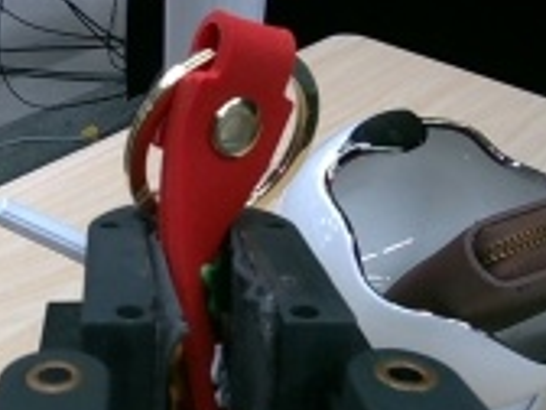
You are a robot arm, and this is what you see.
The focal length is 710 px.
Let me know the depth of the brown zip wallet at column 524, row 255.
24.7cm
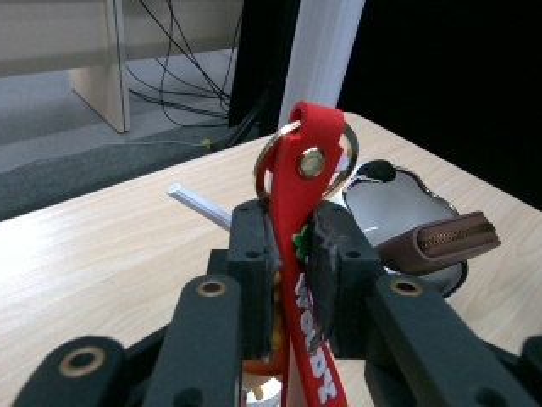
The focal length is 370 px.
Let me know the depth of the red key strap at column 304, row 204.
10.3cm
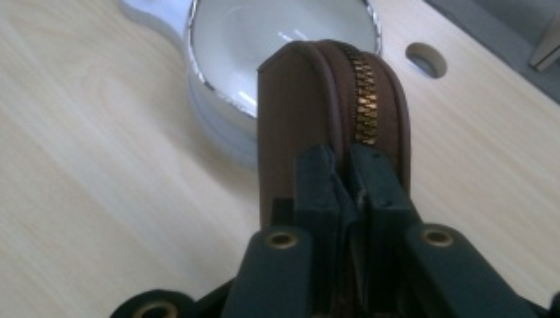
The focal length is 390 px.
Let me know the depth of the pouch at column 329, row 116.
11.8cm
